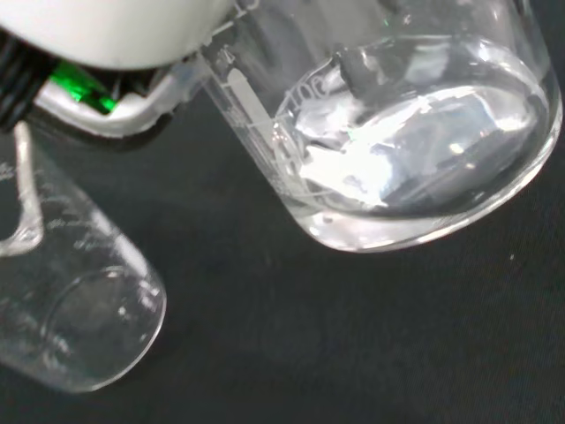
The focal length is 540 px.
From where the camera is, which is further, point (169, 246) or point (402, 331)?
point (169, 246)

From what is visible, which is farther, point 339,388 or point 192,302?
point 192,302

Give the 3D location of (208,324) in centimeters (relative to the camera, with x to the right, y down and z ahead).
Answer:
(-3.2, 4.7, 22.6)

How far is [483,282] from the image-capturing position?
0.206 metres

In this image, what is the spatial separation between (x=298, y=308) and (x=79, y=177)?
159 mm

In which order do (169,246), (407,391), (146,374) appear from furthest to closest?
1. (169,246)
2. (146,374)
3. (407,391)

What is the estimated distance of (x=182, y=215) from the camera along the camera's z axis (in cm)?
26.6

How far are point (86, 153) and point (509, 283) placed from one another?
0.236 m

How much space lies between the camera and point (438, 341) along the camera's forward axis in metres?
0.197

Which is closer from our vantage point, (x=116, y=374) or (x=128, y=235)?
(x=116, y=374)

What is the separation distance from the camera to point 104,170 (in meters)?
0.301

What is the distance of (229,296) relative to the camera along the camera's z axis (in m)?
0.231

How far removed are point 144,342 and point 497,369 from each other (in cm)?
13.8

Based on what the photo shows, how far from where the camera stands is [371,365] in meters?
0.198

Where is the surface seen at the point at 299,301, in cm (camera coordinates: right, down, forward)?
(0.6, 3.6, 22.1)

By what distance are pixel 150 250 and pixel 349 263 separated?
97mm

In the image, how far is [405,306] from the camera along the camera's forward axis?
208 millimetres

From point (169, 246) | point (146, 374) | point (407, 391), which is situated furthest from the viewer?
point (169, 246)

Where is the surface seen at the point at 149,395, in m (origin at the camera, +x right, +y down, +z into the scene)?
(-0.053, 0.072, 0.214)

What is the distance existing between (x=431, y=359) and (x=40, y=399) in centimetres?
15.9

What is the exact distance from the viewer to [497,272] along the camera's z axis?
0.206 m

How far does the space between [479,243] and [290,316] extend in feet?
0.265

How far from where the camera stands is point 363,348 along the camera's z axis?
0.665 feet
